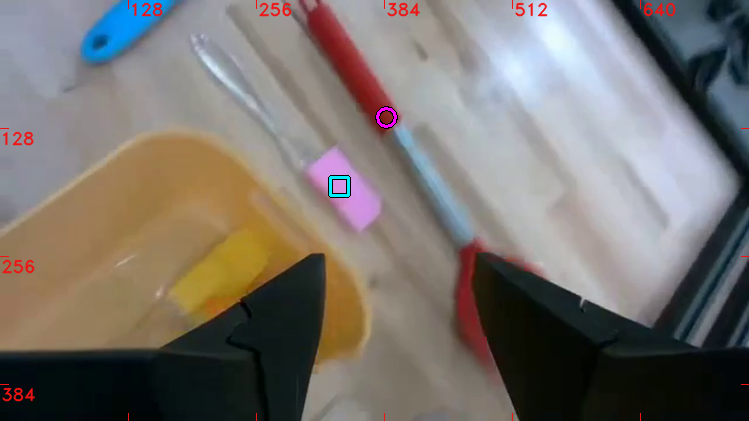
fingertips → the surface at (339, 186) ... 18.0cm
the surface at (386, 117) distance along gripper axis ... 21.4cm
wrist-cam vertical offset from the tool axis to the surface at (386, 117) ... 1.8cm up
